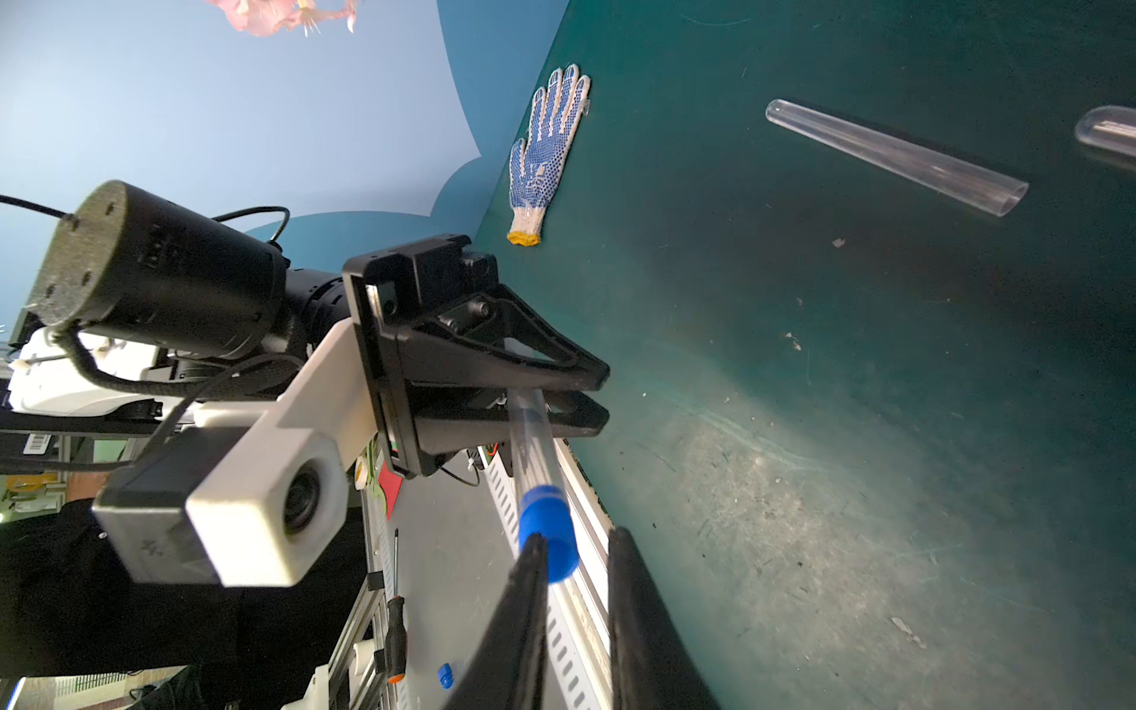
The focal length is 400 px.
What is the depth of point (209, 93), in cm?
49.3
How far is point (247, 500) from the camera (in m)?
0.089
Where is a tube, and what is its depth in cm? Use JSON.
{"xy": [976, 186], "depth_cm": 19.6}
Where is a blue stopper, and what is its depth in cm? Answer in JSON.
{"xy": [546, 519], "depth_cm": 9.9}
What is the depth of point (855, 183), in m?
0.239
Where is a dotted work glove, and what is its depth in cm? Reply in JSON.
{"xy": [538, 158], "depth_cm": 52.4}
